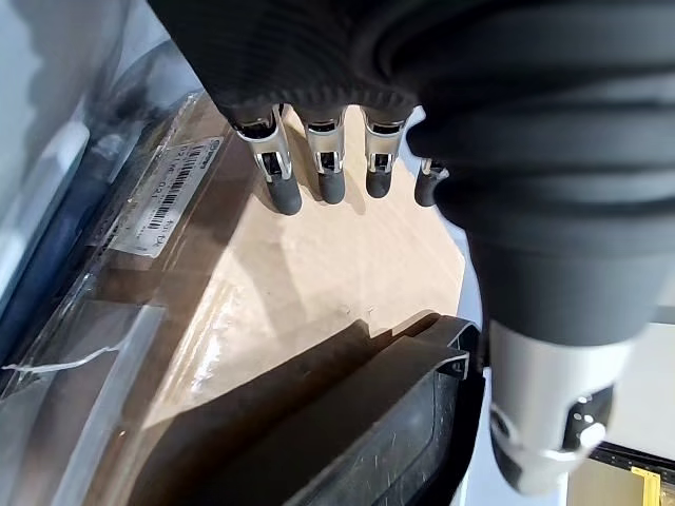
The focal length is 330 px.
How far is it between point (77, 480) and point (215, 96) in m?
0.114

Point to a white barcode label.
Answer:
(173, 196)

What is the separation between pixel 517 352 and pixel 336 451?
8.3 centimetres

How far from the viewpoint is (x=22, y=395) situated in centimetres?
12.3

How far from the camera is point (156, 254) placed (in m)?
0.140

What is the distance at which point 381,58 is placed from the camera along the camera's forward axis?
63 millimetres

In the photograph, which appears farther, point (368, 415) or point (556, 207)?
point (368, 415)

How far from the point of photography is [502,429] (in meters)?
0.076

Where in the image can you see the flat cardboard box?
[315,265]

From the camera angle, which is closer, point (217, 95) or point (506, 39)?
point (506, 39)

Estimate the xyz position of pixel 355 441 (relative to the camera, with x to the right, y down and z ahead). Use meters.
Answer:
(0.004, 0.065, 0.127)

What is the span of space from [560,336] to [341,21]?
0.228 feet

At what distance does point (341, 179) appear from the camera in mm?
164

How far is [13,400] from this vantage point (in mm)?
124

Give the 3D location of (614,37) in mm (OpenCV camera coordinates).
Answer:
(35, -31, 43)

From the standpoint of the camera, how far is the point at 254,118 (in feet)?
0.312

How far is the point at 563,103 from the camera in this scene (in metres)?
0.047

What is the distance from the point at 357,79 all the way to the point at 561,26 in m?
0.039
